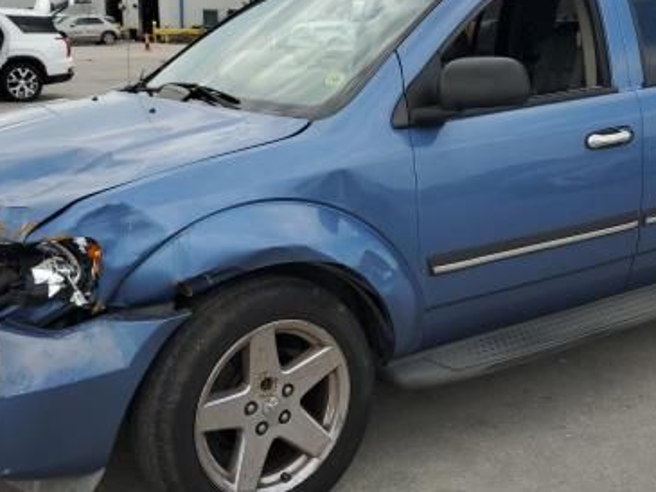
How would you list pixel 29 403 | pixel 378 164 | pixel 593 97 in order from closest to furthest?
pixel 29 403 → pixel 378 164 → pixel 593 97

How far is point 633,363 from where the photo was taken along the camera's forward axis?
4457mm

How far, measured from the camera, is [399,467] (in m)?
3.47

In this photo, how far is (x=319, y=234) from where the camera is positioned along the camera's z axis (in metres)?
2.95

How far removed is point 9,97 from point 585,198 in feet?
50.3

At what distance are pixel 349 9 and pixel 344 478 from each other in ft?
5.81

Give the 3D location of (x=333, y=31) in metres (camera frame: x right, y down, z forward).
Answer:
(0.02, -0.82, 3.64)

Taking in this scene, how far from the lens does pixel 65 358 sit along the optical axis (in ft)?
8.45

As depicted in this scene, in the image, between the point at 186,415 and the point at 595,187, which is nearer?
the point at 186,415

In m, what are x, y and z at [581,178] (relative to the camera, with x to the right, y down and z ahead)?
(0.96, -0.25, 3.58)

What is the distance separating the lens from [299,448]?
3.10 meters

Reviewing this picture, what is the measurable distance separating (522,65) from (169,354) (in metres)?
1.63

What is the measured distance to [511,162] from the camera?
11.1 ft

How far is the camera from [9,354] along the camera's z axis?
101 inches

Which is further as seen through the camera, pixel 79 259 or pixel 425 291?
pixel 425 291

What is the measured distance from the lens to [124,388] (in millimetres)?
2658

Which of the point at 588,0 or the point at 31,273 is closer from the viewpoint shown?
the point at 31,273

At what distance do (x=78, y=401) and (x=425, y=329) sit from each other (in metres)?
1.28

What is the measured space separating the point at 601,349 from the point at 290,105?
2.21 meters

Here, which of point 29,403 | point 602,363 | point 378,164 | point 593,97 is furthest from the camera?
point 602,363

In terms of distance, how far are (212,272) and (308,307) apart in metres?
0.36

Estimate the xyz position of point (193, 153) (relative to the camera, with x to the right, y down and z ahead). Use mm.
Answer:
(-410, -282, 2939)

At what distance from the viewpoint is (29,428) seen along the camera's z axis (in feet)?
8.45
